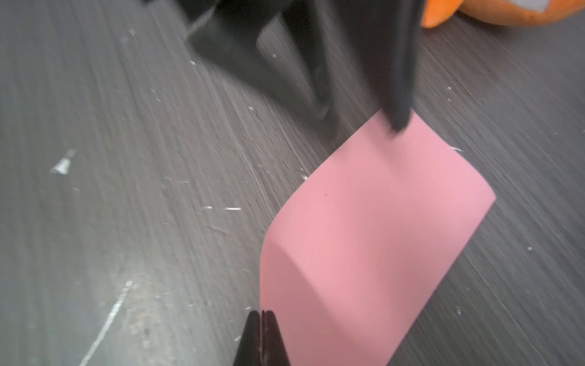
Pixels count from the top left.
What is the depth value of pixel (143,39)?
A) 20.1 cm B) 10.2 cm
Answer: A
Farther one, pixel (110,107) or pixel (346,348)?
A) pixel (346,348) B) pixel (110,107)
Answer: B
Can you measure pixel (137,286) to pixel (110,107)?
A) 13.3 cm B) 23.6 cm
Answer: A
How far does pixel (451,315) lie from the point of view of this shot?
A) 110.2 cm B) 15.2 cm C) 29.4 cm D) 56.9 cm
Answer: B
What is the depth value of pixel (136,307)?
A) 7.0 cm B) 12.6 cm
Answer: B
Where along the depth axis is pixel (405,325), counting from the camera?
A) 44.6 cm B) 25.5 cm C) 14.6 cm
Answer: C
